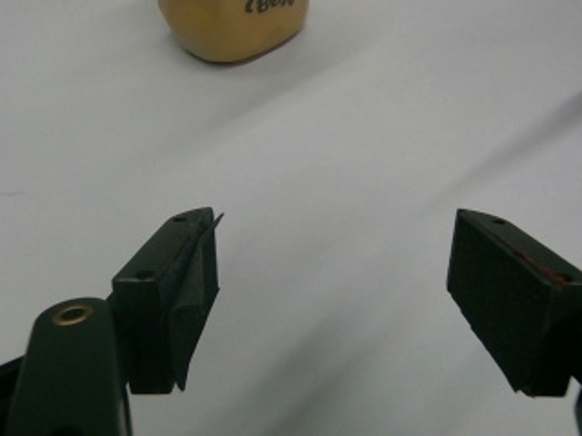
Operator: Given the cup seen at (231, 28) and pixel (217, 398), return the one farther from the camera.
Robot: The cup seen at (231, 28).
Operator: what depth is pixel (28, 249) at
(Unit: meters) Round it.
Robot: 0.16 meters.
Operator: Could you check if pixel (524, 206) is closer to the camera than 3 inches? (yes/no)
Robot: No.
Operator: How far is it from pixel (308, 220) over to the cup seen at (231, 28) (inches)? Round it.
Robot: 4 inches.
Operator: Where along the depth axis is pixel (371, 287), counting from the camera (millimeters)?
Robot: 148 millimeters.
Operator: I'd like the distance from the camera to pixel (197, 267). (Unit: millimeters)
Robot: 82 millimeters.
